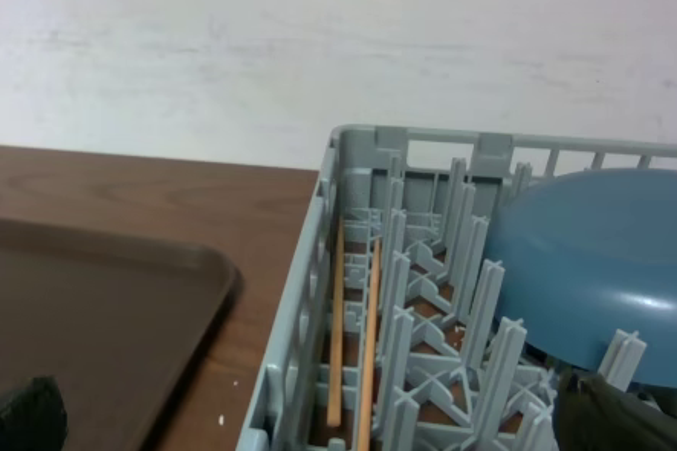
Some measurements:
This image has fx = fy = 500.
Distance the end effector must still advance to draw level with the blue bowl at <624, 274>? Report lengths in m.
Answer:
0.161
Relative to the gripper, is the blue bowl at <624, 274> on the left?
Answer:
No
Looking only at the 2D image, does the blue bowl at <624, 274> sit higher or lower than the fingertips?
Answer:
Higher
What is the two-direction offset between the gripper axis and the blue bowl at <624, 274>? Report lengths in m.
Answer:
right by 0.174, down by 0.058
